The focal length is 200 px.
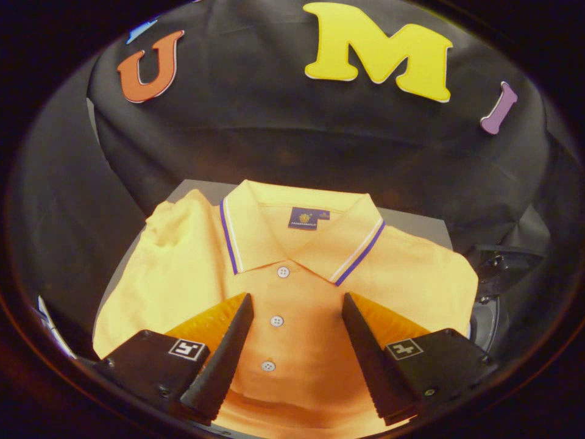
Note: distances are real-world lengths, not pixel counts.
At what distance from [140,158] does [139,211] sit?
0.900 ft

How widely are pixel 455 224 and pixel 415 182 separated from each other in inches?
13.37

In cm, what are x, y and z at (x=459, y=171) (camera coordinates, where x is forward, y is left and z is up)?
(45.7, -56.1, 19.2)

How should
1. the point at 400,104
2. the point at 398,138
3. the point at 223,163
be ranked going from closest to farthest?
1. the point at 400,104
2. the point at 398,138
3. the point at 223,163

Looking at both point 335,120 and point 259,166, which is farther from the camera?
point 259,166

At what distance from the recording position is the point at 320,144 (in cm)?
48.0

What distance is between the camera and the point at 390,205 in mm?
655

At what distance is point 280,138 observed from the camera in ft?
1.544

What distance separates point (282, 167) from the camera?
0.554 meters

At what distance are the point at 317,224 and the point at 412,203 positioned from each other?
61.1 cm

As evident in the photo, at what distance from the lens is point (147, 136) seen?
0.438 metres

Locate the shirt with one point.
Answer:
(295, 286)

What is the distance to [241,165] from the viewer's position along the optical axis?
55.4 centimetres

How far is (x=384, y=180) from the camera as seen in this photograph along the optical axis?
0.558 meters

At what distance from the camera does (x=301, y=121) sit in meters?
0.424

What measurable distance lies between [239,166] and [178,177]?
9.68 inches

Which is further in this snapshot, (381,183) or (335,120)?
(381,183)

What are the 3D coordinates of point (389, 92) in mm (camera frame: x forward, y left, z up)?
(318, -221, 341)
